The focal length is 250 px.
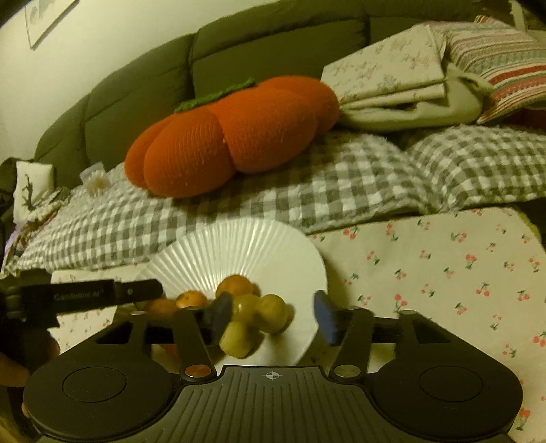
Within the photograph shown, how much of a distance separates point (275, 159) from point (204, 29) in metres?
0.818

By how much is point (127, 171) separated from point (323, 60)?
58.8 centimetres

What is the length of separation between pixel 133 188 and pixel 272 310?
0.400 metres

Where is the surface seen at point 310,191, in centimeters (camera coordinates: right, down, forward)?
(4.3, -5.2, 29.7)

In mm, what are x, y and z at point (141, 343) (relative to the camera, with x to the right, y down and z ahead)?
(-40, 33, 65)

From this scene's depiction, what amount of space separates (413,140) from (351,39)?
0.421 m

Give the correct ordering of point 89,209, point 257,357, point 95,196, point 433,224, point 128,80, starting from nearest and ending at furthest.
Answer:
point 257,357 < point 433,224 < point 89,209 < point 95,196 < point 128,80

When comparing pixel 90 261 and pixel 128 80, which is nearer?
pixel 90 261

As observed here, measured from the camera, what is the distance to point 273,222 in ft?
0.861

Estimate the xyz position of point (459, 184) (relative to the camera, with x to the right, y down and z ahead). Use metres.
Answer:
(0.222, -0.062, 0.242)

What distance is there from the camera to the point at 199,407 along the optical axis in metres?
0.044

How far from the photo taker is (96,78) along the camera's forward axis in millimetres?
842

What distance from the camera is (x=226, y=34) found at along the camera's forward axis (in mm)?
631

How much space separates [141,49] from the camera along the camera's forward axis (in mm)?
775

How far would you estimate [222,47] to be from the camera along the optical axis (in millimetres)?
649

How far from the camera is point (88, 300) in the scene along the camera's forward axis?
12.7cm

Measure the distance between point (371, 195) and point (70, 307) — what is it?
0.955ft

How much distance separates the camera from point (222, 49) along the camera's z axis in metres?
0.652

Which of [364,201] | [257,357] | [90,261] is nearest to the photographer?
[257,357]

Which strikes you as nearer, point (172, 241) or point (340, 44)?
point (172, 241)

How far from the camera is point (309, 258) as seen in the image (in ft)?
0.701

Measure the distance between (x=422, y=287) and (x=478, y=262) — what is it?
0.219 ft

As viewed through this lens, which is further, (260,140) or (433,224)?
(260,140)
